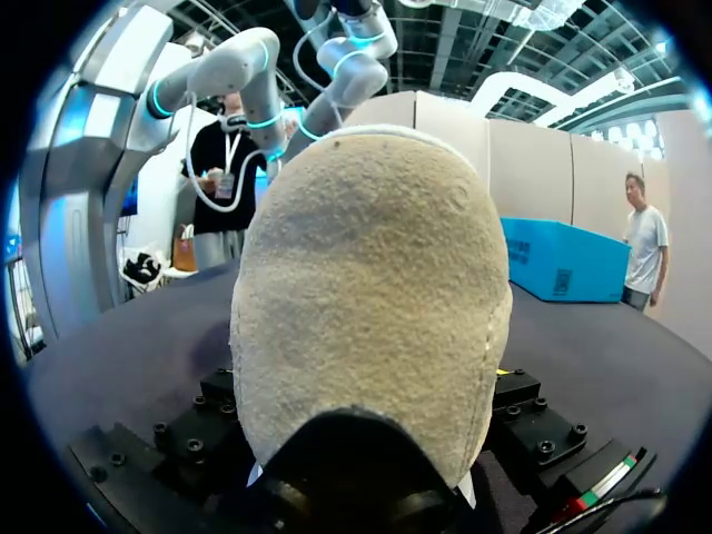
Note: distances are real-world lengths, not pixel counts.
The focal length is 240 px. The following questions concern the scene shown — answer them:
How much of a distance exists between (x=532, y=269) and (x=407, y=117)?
1544 millimetres

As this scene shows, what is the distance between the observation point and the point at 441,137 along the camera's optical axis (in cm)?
147.2

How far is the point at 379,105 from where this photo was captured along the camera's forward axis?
4.929ft

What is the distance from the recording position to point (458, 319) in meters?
0.050

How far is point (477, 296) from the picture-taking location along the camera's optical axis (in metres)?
0.053

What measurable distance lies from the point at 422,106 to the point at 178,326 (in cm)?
184.7

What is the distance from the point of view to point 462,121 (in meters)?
1.489

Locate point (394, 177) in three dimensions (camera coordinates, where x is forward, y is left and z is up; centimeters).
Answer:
(5.0, -0.5, 2.2)

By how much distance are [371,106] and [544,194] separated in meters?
1.601

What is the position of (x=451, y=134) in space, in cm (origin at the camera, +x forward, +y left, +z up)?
(148.6, -61.0, 107.0)

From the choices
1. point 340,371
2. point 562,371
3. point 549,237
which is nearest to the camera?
point 340,371

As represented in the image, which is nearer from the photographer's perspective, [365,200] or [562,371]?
[365,200]

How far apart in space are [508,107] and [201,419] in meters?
6.132

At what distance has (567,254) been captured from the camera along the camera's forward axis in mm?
304

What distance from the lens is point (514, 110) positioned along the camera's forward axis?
11.857ft

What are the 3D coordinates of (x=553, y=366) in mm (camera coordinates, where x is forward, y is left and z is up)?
(154, -167, -85)

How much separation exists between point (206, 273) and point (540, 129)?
2.368 m

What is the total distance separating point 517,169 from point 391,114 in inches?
44.49

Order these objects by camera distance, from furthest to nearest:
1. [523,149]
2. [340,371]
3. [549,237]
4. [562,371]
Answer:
1. [523,149]
2. [549,237]
3. [562,371]
4. [340,371]

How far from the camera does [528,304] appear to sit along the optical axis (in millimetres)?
316

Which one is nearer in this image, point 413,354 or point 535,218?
point 413,354

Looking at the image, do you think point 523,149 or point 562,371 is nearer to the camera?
point 562,371

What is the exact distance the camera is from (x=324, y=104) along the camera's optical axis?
41.8cm
